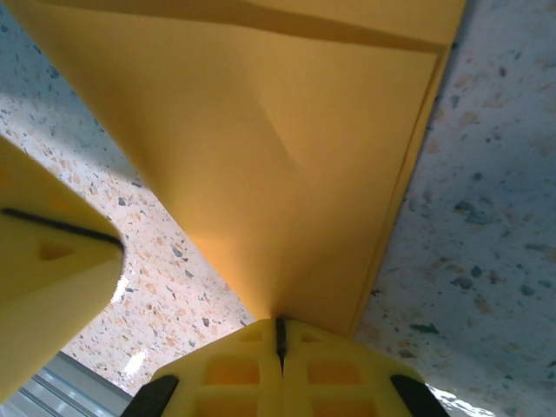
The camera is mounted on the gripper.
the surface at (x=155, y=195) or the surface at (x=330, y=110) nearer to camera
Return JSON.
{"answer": "surface at (x=330, y=110)"}
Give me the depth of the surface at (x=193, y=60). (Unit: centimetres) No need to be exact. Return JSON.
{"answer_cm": 7}
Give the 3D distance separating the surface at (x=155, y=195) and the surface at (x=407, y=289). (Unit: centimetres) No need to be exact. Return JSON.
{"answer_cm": 7}
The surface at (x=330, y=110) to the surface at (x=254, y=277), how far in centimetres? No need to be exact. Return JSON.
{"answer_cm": 5}
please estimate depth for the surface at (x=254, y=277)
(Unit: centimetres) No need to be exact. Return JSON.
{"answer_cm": 9}
